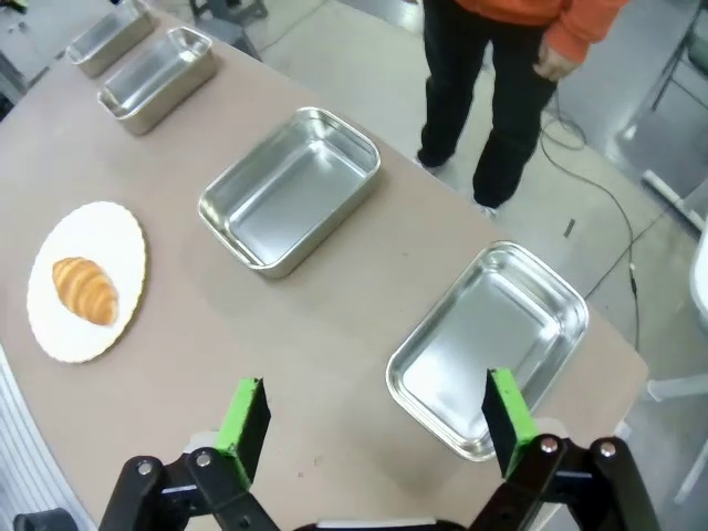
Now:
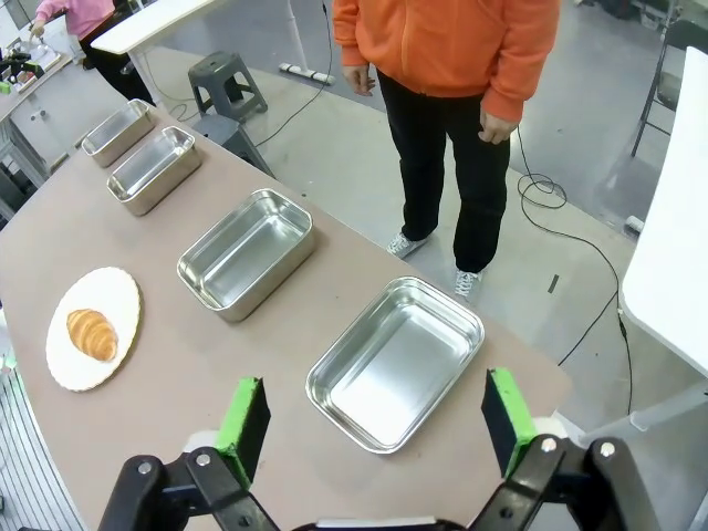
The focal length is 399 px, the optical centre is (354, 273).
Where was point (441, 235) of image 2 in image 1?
[458, 162]
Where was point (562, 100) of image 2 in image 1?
hidden
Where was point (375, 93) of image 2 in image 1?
[388, 7]
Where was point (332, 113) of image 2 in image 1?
[340, 23]
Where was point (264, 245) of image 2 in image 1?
[306, 178]
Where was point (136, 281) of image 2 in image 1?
[139, 220]
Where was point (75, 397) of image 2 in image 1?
[69, 370]
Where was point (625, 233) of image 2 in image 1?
[642, 187]
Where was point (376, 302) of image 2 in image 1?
[469, 272]
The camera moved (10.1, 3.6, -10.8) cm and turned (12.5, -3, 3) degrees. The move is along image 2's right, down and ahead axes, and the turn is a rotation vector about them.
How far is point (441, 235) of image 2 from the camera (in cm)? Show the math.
Match in image 1: (458, 162)
Lens distortion: small
Corrected for the turn = (458, 162) rotated by (-12.5, 3, -3) degrees = (473, 245)
Shift in x = 473 − 441 = 32 px
Pixels from centre = 473 − 354 = 119 px
Depth = (focal length × move right − pixels from centre × move ahead) / shift = (399 × 10.1 − 119 × (-10.8)) / 32 = (4029.9 − (-1285.2)) / 32 = 5315.1 / 32 = 166.1 cm
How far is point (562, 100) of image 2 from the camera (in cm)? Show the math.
Match in image 1: hidden, so can't triangulate
Estimated depth ≈ 201.1 cm
